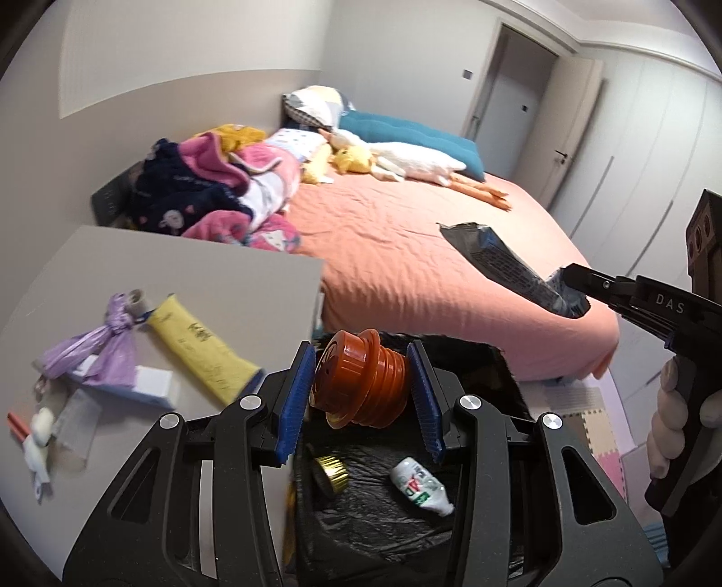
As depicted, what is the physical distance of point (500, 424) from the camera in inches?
2.51

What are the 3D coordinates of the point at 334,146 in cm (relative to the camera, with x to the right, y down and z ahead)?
(-16.2, -80.9, 145.8)

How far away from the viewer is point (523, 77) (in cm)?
263.8

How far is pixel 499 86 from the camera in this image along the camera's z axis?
283.2 centimetres

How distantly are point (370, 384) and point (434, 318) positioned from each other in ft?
2.575

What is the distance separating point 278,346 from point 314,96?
1758mm

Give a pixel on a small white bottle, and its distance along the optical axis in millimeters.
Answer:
(422, 487), 395 millimeters

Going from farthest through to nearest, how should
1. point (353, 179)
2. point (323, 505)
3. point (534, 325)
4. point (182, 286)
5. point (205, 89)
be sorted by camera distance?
1. point (353, 179)
2. point (534, 325)
3. point (205, 89)
4. point (323, 505)
5. point (182, 286)

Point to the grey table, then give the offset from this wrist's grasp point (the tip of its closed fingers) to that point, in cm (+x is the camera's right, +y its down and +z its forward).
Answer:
(203, 289), offset (-18.8, -3.3, 16.2)

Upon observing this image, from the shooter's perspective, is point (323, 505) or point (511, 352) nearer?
point (323, 505)

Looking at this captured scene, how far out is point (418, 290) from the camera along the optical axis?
832 mm

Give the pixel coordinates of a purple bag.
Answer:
[117,360]

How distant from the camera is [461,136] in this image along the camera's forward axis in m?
2.487

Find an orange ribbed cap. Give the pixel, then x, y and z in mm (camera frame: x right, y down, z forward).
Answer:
[356,384], at (-2, 35, 96)

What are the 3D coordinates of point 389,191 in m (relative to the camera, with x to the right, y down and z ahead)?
(0.126, -0.451, 1.249)

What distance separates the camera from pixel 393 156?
1.387 metres

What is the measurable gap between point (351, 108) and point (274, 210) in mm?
1567

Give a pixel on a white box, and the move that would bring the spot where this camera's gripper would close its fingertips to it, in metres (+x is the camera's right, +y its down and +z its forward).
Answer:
[149,384], offset (-0.179, 0.047, 0.043)

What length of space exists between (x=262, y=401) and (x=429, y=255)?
0.931 meters

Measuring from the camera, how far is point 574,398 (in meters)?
1.135

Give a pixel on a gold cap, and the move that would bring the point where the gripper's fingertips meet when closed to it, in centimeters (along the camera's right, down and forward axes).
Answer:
(331, 470), offset (-4.7, 25.2, 23.8)

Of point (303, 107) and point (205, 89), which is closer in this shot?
point (205, 89)

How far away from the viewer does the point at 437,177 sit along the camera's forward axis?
142.4 cm
